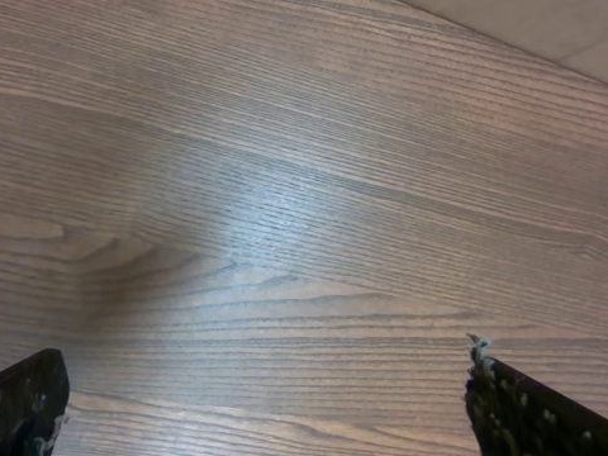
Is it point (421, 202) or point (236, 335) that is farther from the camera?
point (421, 202)

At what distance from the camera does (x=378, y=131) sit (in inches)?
14.70

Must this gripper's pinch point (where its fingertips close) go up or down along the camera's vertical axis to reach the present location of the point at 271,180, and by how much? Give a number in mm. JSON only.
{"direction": "up", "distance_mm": 74}

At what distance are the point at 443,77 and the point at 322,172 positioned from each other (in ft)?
0.492

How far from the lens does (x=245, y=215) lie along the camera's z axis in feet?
1.112

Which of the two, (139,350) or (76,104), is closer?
(76,104)

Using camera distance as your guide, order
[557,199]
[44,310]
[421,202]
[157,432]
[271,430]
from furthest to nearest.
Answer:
1. [557,199]
2. [421,202]
3. [271,430]
4. [157,432]
5. [44,310]

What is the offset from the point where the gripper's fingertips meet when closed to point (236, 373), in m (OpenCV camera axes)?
(-0.049, 0.088, 0.247)

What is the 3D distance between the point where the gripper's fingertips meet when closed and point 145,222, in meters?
0.252

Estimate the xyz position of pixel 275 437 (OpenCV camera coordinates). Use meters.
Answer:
(-0.025, 0.182, 0.355)

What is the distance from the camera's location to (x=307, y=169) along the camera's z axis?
1.162 feet

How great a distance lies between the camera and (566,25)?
36.5 centimetres

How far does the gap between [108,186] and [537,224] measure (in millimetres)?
406

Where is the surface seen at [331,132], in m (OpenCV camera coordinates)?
(0.023, -0.083, 0.360)

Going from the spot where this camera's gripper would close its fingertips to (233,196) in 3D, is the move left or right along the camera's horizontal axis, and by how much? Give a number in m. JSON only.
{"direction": "left", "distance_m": 0.050}

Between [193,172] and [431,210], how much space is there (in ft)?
0.720

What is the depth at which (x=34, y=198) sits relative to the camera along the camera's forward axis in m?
0.289

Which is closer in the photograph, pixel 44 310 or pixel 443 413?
pixel 44 310

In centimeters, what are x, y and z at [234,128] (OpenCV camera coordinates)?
(-5.7, -8.1, 33.4)

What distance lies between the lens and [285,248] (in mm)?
351

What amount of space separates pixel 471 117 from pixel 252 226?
0.235 m

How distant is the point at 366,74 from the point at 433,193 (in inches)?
4.92

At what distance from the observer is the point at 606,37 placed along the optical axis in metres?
0.370

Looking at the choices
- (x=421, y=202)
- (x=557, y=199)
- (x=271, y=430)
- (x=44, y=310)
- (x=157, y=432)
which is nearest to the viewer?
(x=44, y=310)

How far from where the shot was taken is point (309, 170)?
0.355 metres

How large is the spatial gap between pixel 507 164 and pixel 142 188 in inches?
13.48

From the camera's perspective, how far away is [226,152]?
1.090ft
